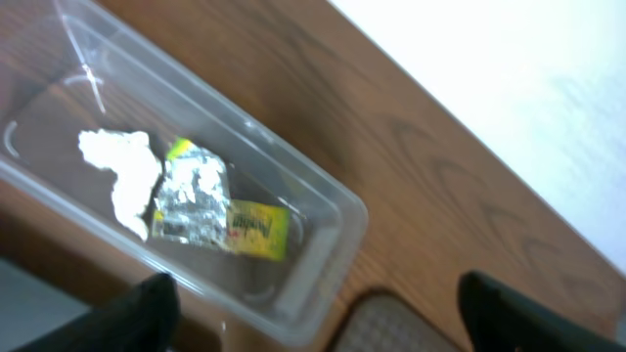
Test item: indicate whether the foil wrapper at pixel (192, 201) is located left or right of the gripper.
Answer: Left.
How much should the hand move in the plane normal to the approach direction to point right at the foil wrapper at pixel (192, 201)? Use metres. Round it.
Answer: Left 0.11 metres and down 0.08 metres.
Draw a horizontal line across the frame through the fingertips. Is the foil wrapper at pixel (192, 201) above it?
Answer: Yes.
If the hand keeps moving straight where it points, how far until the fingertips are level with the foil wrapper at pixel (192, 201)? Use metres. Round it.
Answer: Approx. 0.18 metres.
